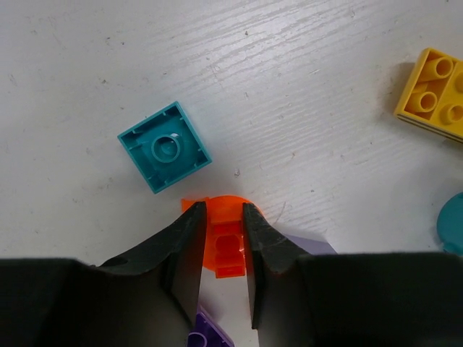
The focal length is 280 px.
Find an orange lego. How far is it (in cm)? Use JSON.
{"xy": [224, 249], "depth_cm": 14.4}
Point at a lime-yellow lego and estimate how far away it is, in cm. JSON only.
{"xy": [430, 105], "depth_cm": 13.3}
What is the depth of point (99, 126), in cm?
14.6
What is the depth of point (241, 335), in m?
0.18
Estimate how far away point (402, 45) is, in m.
0.14
